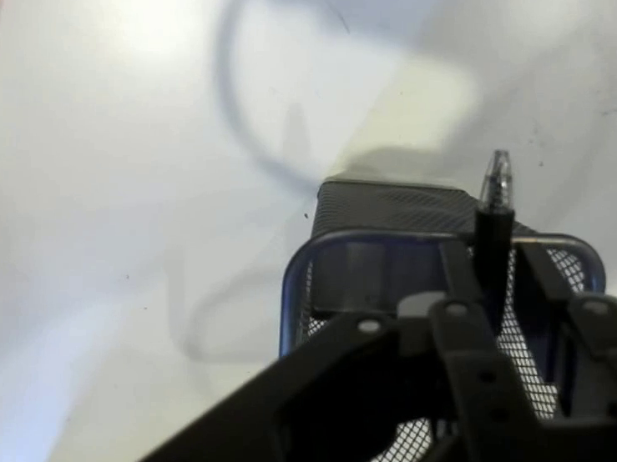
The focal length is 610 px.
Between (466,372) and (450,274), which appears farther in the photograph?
(450,274)

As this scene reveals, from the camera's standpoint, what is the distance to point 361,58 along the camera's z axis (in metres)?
0.26

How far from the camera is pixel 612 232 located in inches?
11.36

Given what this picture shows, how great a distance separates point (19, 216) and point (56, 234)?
1.6cm

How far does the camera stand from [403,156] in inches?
10.73

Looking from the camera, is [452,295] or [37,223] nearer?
[452,295]

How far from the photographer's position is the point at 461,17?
0.25m

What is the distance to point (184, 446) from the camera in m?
0.09

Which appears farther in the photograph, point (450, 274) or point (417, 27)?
point (417, 27)

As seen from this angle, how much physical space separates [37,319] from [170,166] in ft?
0.32

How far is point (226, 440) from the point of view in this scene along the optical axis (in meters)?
0.09

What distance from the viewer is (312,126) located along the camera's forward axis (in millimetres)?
267

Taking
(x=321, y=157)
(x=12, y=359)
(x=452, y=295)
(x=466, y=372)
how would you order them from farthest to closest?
1. (x=12, y=359)
2. (x=321, y=157)
3. (x=452, y=295)
4. (x=466, y=372)

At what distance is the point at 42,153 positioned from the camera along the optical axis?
10.57 inches

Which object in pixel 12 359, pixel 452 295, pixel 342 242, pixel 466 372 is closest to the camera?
pixel 466 372

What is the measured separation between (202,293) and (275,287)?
1.32 inches

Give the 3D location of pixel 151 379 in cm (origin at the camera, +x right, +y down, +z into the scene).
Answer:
(-7.5, 7.2, 30.9)

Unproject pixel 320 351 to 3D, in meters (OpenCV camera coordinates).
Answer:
(0.002, 0.022, 0.115)

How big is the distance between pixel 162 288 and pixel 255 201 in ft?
0.20

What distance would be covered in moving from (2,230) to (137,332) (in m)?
0.07

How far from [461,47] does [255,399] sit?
0.20 meters

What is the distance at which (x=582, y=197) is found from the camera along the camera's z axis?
0.924ft

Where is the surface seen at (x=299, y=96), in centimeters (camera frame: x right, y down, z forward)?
(-0.4, -5.8, 26.2)
